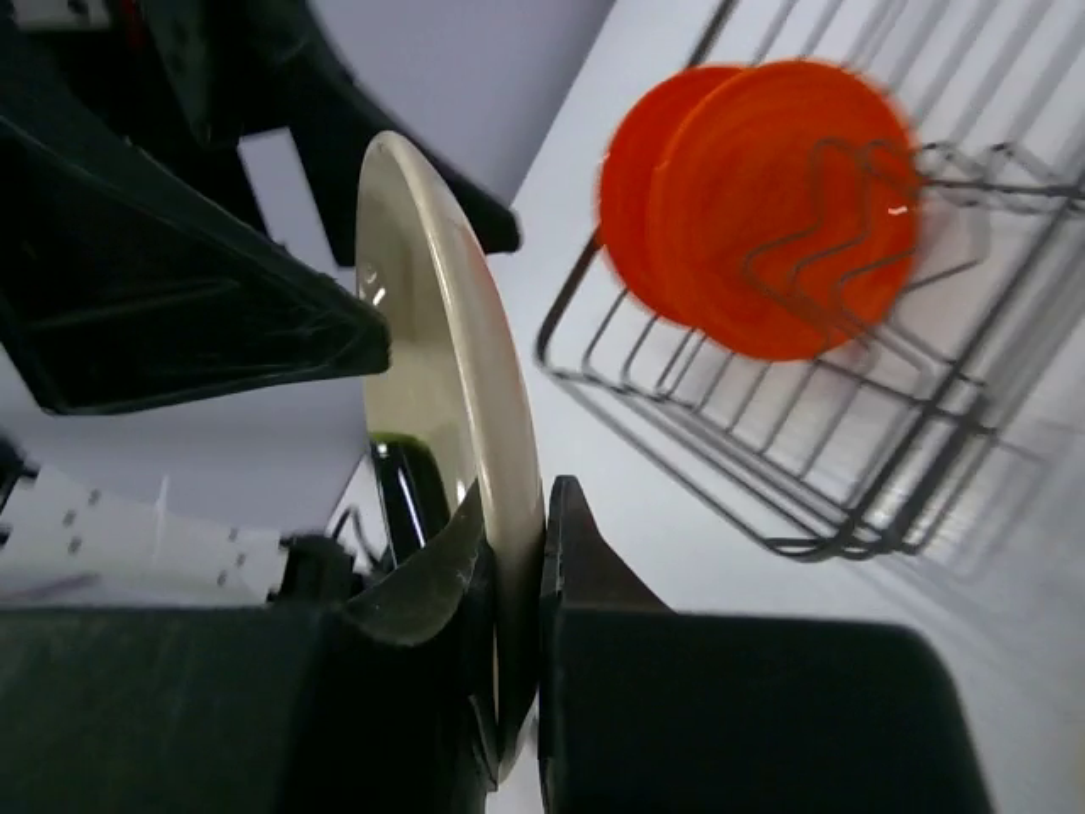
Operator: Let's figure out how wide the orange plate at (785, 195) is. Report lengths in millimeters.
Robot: My estimate is 145 mm.
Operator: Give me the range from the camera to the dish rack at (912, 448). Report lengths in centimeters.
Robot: I'd say 31.8 cm.
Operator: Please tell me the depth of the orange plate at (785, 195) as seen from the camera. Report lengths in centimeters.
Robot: 35.9 cm or so.
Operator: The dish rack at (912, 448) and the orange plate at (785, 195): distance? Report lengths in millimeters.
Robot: The distance is about 148 mm.
